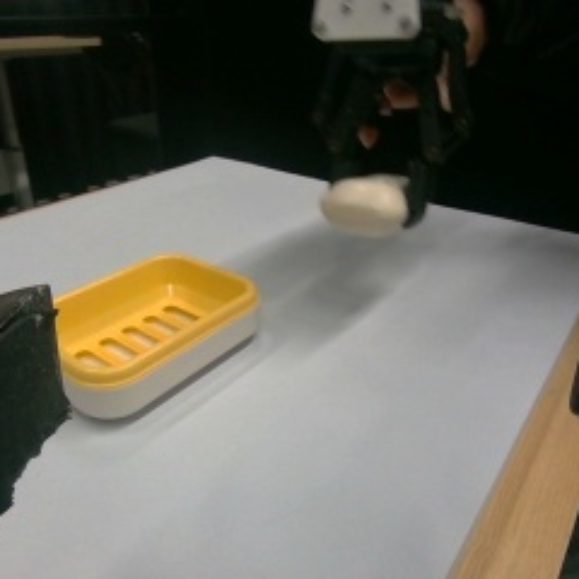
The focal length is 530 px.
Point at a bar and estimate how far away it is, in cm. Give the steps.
Location: (367, 206)
Opposite edges: (322, 205), (406, 205)
Apparent size = 406 - 322 = 84 px
True size ≈ 4.9 cm
Distance = focal length · true size / apparent size = 530 · 4.9 / 84 = 30.9 cm
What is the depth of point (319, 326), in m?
0.36
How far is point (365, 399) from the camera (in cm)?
29.3
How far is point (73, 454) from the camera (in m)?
0.25
